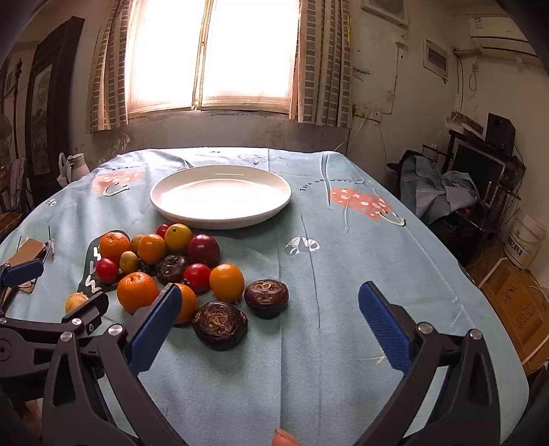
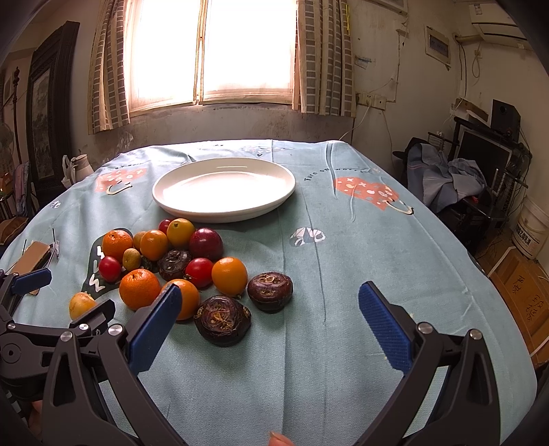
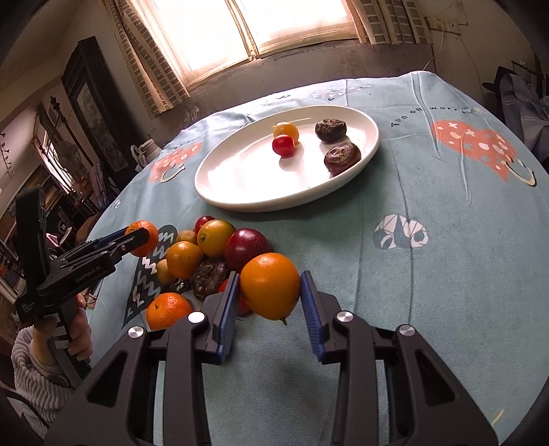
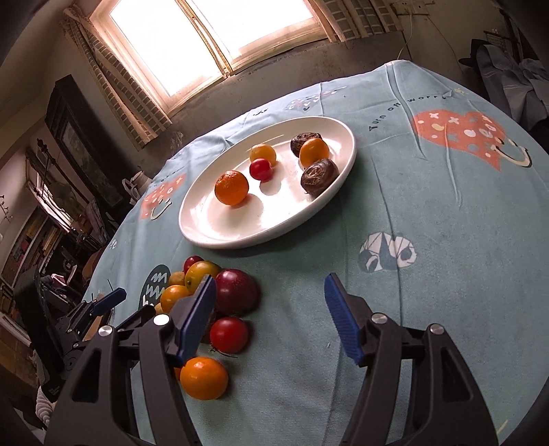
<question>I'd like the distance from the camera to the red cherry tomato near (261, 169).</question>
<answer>Somewhere near 269mm.</answer>
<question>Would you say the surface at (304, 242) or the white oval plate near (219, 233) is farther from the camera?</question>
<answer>the white oval plate near (219, 233)</answer>
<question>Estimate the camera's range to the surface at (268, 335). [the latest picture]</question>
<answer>Looks like 145mm.</answer>
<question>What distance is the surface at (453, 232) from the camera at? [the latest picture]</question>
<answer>The camera is 109mm from the surface at (453, 232).</answer>
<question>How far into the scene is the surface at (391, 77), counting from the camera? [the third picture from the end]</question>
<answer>922mm, roughly.</answer>
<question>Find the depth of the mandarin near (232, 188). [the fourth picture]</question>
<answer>251mm from the camera.</answer>
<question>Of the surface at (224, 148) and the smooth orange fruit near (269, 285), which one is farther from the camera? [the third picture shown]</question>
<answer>The surface at (224, 148) is further away.</answer>
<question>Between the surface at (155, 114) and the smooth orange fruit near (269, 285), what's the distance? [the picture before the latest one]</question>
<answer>Best guess: 1308mm.</answer>
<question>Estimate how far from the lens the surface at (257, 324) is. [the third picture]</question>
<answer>Its depth is about 144mm.</answer>
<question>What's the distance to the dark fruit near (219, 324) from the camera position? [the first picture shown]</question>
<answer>Roughly 154mm from the viewpoint.</answer>
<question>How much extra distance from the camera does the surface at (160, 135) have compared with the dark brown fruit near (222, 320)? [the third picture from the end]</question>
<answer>938mm farther.</answer>
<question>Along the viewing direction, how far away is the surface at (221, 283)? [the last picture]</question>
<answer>164mm or so.</answer>
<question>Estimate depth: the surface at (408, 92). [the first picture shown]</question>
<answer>Estimated at 979mm.</answer>
